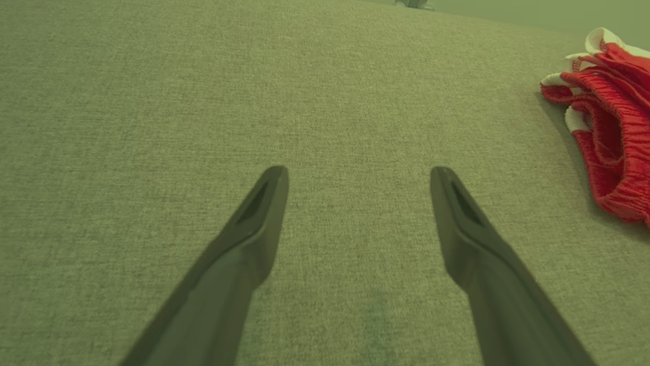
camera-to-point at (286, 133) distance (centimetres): 18.5
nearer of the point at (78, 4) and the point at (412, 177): point at (412, 177)
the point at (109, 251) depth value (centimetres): 13.6
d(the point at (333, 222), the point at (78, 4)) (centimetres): 23.3
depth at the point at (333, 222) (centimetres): 15.6
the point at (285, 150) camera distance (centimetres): 17.7
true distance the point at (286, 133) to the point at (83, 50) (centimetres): 13.0
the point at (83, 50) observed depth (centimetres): 20.4
